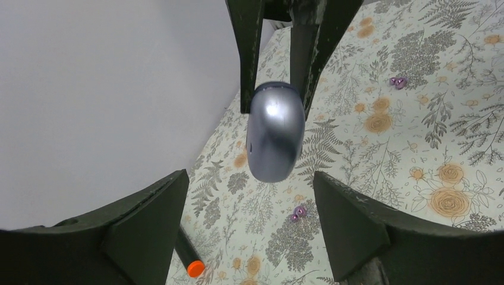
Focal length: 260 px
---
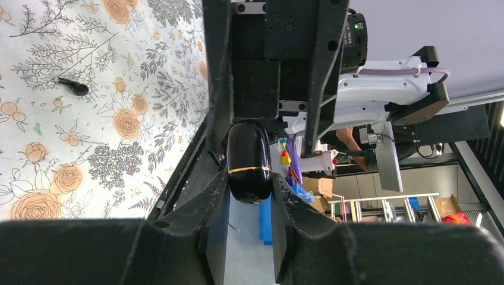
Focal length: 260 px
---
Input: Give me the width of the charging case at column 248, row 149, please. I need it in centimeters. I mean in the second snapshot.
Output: 2.1cm or so.
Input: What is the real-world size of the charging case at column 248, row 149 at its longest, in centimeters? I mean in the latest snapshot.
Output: Around 4.1cm, longest side.
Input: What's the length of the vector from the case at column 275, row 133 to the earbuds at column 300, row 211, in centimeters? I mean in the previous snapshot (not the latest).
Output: Around 34.5cm.
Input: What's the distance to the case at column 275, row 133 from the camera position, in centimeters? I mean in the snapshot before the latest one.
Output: Somewhere near 12.3cm.
